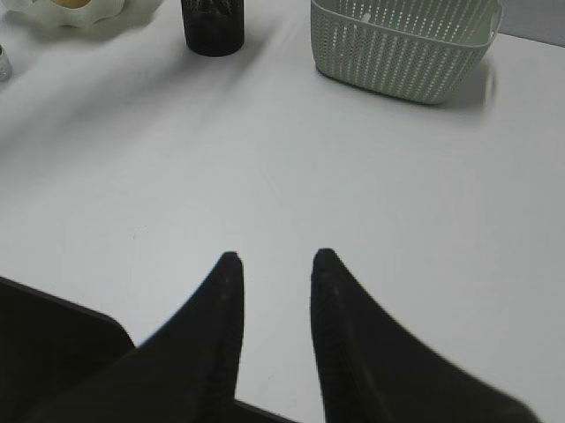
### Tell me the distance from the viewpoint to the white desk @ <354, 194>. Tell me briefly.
Its depth is about 42.7 centimetres.

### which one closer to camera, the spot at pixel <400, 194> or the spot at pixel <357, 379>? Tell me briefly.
The closer one is the spot at pixel <357, 379>.

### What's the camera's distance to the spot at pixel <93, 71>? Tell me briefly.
It's roughly 51.0 centimetres from the lens.

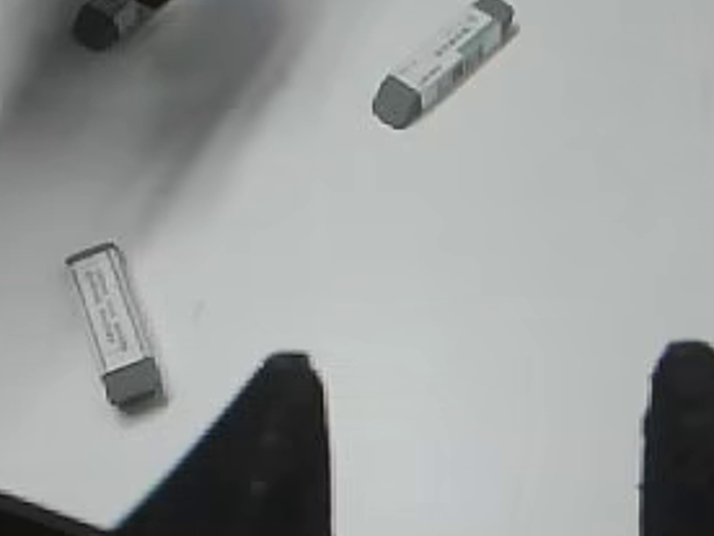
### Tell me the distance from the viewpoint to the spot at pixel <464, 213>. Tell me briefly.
Its depth is about 40.9 centimetres.

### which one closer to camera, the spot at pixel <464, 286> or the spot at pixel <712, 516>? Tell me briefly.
The closer one is the spot at pixel <712, 516>.

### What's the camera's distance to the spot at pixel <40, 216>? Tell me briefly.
It's roughly 42.8 centimetres from the lens.

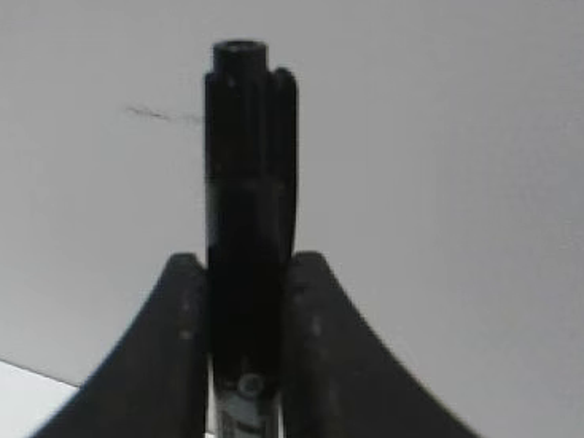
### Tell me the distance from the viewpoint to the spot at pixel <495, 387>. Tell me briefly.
Its depth is about 32.4 centimetres.

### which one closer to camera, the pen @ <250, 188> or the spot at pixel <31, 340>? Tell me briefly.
The closer one is the pen @ <250, 188>.

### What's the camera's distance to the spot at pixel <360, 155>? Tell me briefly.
It's roughly 29.7 centimetres from the lens.

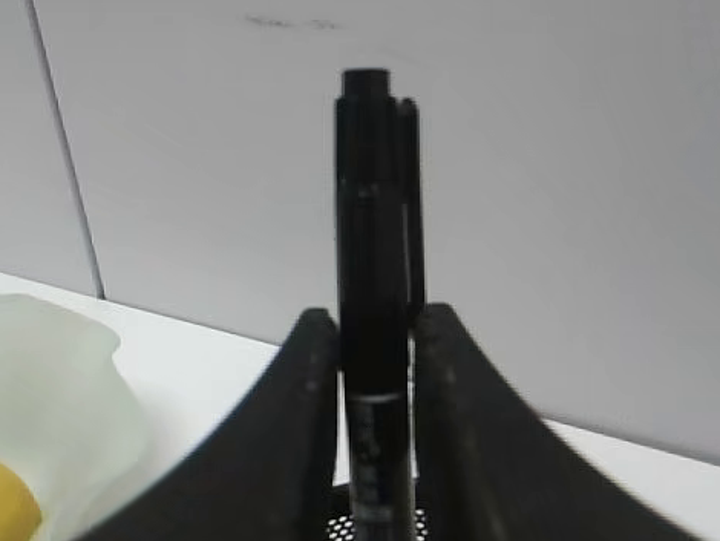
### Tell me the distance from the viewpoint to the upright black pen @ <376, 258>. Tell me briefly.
Its depth is about 10.9 centimetres.

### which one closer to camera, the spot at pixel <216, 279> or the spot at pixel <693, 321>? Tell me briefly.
The closer one is the spot at pixel <693, 321>.

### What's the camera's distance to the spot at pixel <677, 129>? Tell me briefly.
It's roughly 24.7 centimetres from the lens.

